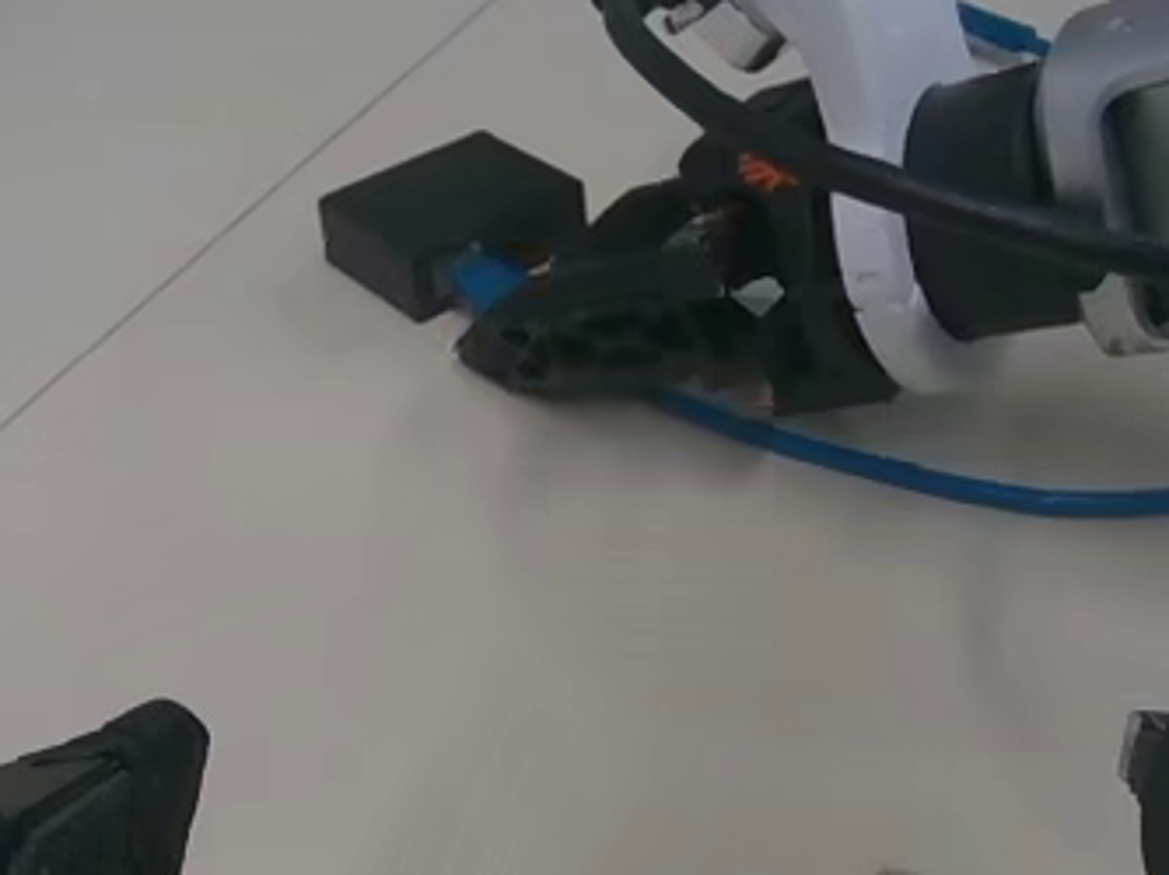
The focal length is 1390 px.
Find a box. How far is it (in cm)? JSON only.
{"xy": [453, 215], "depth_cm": 34.3}
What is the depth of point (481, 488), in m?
0.292
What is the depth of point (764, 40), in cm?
24.1
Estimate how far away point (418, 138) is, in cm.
41.0
